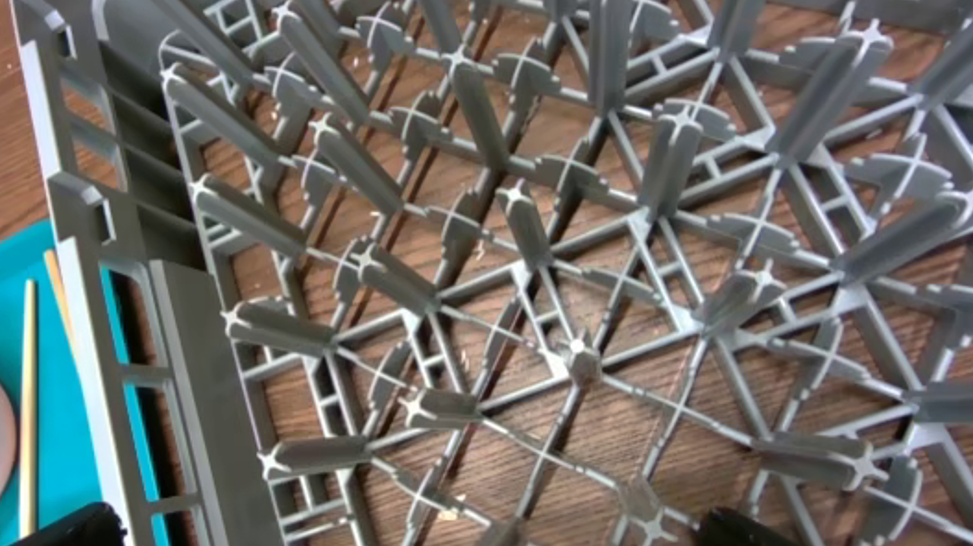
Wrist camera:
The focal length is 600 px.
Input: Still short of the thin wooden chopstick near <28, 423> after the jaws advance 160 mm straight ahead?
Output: Yes
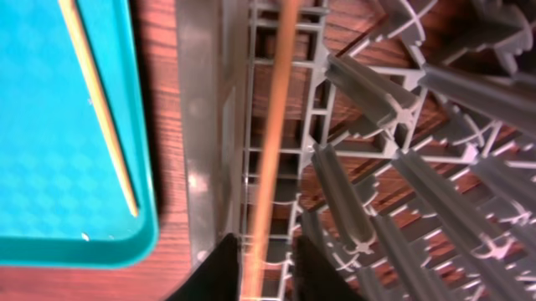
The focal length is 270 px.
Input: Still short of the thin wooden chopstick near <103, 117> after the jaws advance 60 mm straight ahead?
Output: Yes
